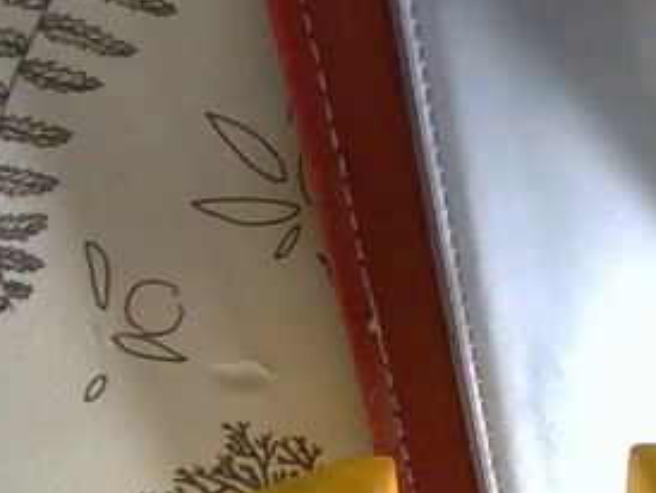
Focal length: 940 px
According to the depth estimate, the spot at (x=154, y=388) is 104 mm from the camera.
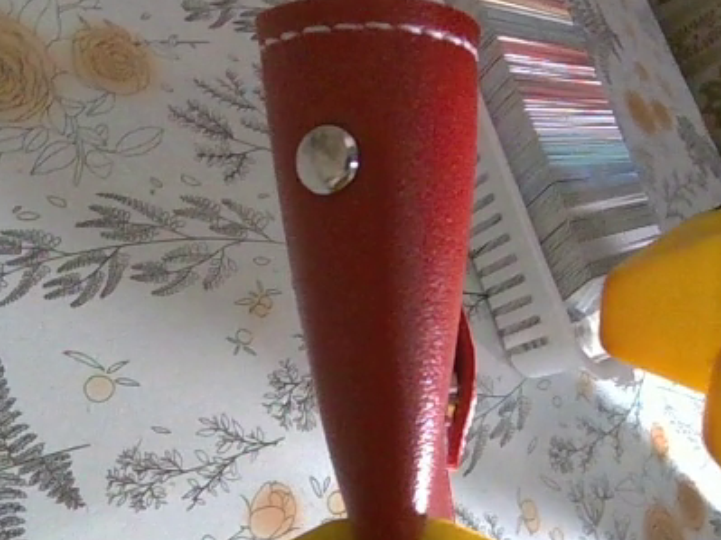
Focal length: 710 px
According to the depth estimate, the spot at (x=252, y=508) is 215 mm from the camera.
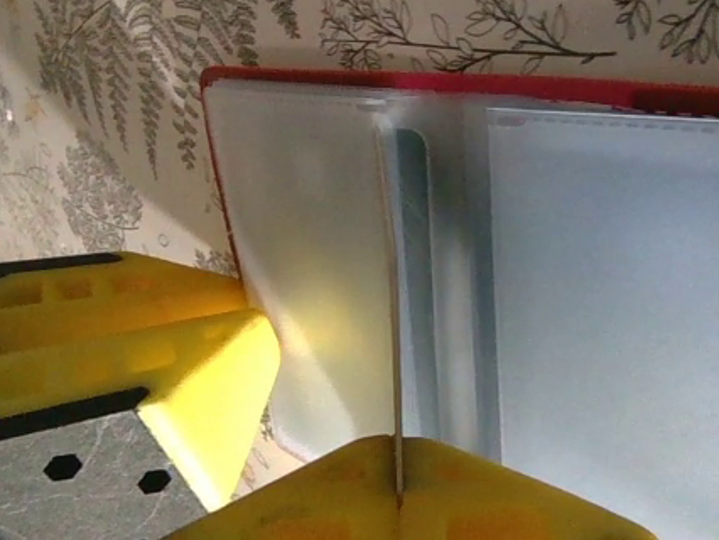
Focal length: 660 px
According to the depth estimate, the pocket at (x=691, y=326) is 89 mm from the camera.
